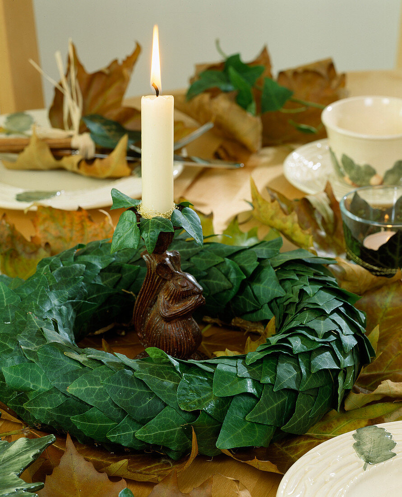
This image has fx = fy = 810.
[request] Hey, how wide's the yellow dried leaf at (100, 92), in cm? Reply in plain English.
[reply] The breadth of the yellow dried leaf at (100, 92) is about 11.0 centimetres.
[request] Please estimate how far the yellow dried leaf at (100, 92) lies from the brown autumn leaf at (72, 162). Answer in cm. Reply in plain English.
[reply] The yellow dried leaf at (100, 92) and the brown autumn leaf at (72, 162) sit about 10.1 centimetres from each other.
